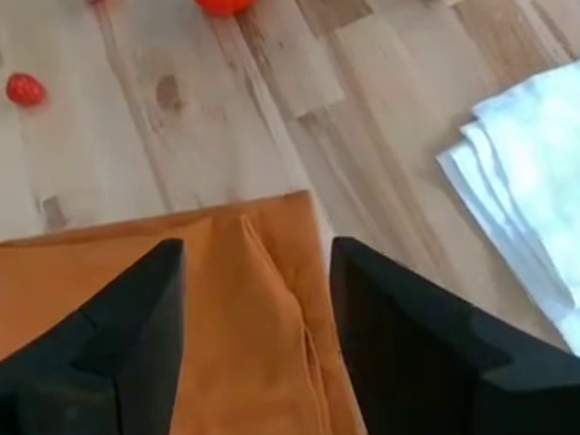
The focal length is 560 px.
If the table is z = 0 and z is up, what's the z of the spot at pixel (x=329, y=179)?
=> 0 mm
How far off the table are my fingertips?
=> 232 mm
